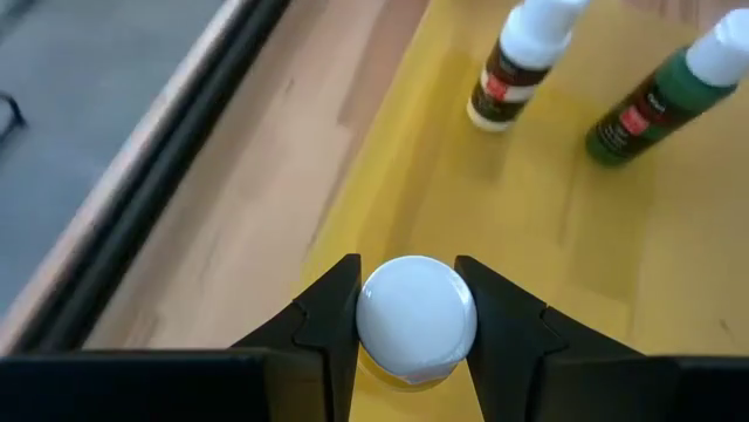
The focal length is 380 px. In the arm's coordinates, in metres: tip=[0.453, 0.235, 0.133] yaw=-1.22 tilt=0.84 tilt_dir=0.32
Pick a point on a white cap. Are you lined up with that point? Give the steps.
White cap: at (414, 306)
Where the gripper would land if lowered vertically: (412, 280)
Offset right in the image ≈ -0.003 m
Offset up in the image ≈ -0.013 m
Image right, in the arm's axes = (cos(yaw), sin(yaw)) = (cos(-1.22), sin(-1.22)) = (0.344, -0.939)
Image up, in the arm's axes = (-sin(yaw), cos(yaw)) = (0.939, 0.344)
Move = offset right × image right + offset up × image up = -0.003 × (0.344, -0.939) + (-0.013) × (0.939, 0.344) = (-0.013, -0.002) m
Goal = tip + move = (0.453, 0.235) + (-0.013, -0.002) = (0.440, 0.233) m
Length of the move = √((-0.013)² + (-0.002)²) = 0.013 m
Lined up (within 0.02 m)? 0.013 < 0.02, so yes
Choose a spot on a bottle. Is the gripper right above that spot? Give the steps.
Bottle: at (698, 75)
Where the gripper would land if lowered vertically: (412, 280)
Offset right in the image ≈ 0.143 m
Offset up in the image ≈ 0.108 m
Image right, in the arm's axes = (cos(yaw), sin(yaw)) = (cos(-1.22), sin(-1.22)) = (0.344, -0.939)
Image up, in the arm's axes = (-sin(yaw), cos(yaw)) = (0.939, 0.344)
Move = offset right × image right + offset up × image up = 0.143 × (0.344, -0.939) + 0.108 × (0.939, 0.344) = (0.151, -0.097) m
Goal = tip + move = (0.453, 0.235) + (0.151, -0.097) = (0.604, 0.138) m
Length of the move = √(0.151² + (-0.097)²) = 0.179 m
Lined up (within 0.02 m)? 0.179 ≥ 0.02, so no
